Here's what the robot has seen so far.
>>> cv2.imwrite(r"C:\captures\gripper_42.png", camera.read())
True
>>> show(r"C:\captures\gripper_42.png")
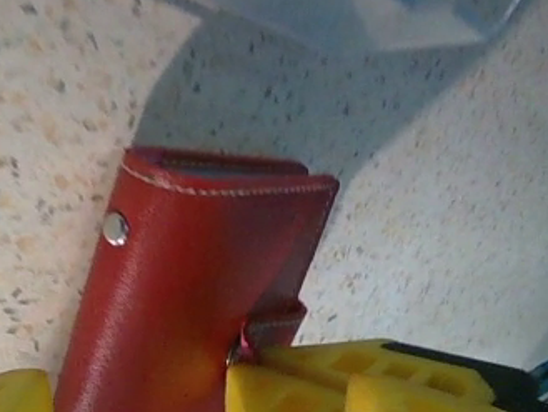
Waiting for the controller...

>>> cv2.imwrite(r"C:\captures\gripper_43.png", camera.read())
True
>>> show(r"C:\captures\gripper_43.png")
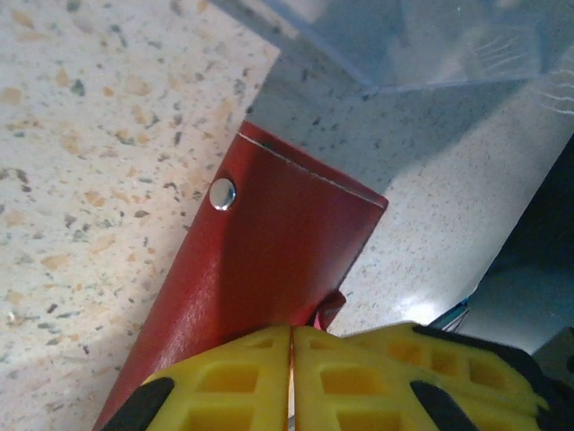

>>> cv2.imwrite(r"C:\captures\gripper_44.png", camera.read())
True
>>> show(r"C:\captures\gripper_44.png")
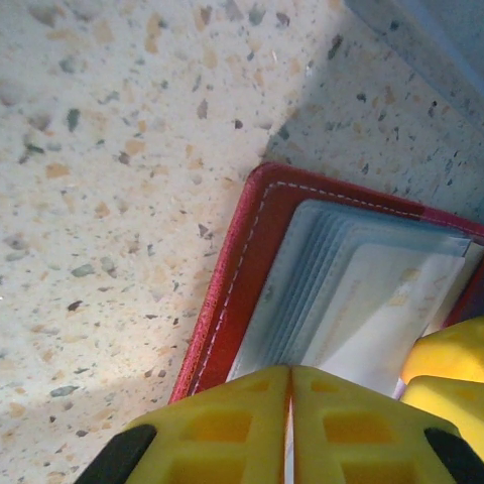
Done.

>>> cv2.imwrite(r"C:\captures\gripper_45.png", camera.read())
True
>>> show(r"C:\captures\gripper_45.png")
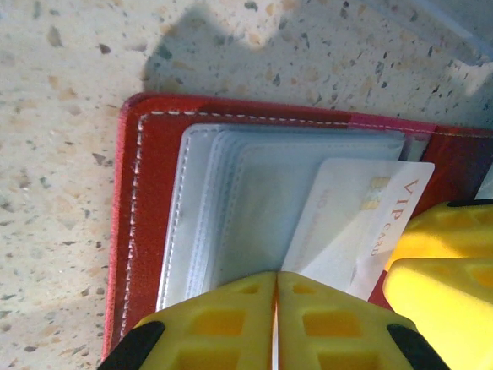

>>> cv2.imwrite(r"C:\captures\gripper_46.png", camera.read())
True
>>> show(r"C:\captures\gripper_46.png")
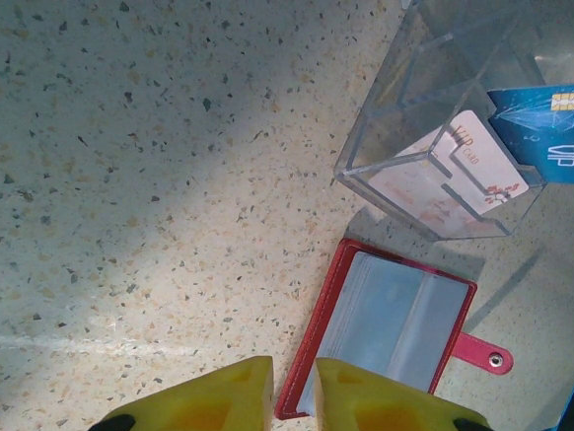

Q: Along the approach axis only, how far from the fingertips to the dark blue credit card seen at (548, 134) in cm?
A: 10.6
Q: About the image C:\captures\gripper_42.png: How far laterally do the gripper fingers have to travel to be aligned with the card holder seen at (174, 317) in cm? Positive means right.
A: -0.5
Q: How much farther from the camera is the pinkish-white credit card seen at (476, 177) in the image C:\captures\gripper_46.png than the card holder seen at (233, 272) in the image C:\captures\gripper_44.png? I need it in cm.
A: 11.3
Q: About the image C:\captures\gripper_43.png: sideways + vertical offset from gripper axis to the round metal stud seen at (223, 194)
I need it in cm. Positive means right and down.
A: [-1.5, -4.3]
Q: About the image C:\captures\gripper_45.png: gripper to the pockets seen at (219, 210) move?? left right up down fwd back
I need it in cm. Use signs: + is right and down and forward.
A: [-1.2, -3.2, -0.8]
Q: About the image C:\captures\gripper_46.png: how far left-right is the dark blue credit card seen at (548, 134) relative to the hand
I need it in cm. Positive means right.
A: 11.3
